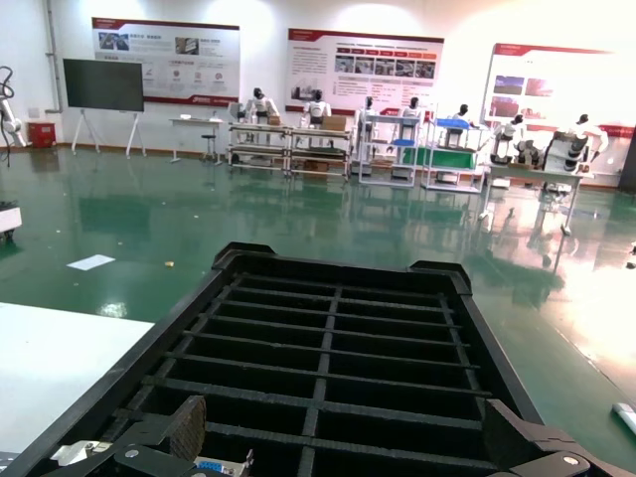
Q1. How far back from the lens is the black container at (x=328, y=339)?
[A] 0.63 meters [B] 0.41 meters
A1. B

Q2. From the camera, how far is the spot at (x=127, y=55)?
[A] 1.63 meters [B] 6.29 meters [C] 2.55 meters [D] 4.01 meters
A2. B

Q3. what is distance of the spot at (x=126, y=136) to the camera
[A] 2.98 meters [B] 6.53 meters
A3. B

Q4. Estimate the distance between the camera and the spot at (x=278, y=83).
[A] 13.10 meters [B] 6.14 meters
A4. B

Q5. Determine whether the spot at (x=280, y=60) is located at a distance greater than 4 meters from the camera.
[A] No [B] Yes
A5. B

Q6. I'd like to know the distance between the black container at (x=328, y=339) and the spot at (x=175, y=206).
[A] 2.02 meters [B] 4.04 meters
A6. B

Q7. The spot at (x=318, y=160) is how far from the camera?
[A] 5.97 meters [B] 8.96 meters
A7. A

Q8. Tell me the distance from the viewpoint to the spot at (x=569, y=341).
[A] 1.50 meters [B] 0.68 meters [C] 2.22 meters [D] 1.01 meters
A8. C

